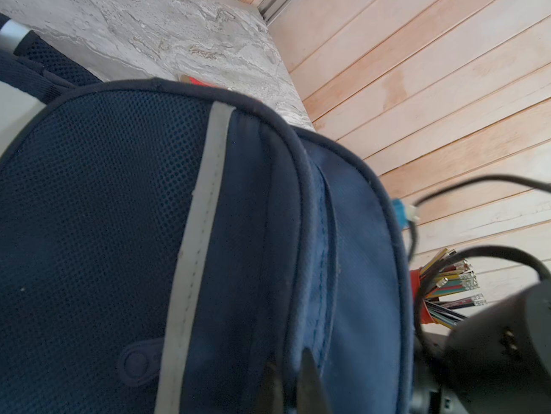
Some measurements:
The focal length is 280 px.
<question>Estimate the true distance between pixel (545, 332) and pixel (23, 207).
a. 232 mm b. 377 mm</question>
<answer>a. 232 mm</answer>
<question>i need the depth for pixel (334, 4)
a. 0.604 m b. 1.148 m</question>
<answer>a. 0.604 m</answer>
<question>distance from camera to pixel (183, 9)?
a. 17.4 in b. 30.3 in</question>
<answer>a. 17.4 in</answer>
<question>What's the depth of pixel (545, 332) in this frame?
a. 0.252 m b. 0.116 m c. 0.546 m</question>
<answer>b. 0.116 m</answer>
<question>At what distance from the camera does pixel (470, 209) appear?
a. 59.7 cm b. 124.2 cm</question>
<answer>a. 59.7 cm</answer>
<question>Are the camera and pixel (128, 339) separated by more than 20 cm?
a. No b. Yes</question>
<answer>a. No</answer>
